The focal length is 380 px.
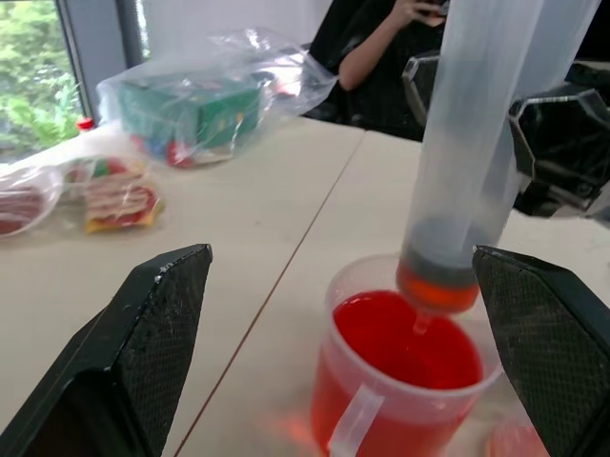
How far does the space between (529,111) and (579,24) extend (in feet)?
0.086

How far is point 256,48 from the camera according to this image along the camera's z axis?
2.030 feet

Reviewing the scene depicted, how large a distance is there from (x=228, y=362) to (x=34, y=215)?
0.711ft

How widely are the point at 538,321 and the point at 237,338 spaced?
0.243m

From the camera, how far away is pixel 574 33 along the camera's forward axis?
0.103 metres

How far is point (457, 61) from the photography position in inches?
4.68

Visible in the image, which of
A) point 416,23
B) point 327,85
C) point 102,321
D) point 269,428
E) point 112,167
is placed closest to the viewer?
point 102,321

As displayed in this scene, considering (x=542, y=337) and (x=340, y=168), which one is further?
(x=340, y=168)

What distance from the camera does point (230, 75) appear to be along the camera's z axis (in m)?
0.536

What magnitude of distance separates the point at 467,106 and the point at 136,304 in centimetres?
11.2

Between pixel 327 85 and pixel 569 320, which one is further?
pixel 327 85

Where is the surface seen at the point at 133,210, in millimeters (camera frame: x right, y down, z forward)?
(-167, -20, 364)

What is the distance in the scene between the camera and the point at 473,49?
11.4 cm

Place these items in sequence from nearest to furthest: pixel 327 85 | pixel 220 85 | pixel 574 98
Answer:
pixel 574 98 → pixel 220 85 → pixel 327 85

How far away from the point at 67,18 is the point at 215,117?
1.913 feet

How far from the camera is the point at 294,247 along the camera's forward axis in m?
0.382

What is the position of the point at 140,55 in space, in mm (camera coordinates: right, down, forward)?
(-367, -392, 827)

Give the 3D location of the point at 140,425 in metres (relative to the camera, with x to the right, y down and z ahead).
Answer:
(-0.027, 0.032, 0.061)

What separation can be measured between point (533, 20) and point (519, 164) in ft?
0.137

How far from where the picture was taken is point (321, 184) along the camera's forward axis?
496 millimetres

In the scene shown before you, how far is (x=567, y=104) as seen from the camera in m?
0.107

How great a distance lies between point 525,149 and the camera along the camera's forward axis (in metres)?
0.114

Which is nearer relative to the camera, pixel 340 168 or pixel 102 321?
pixel 102 321
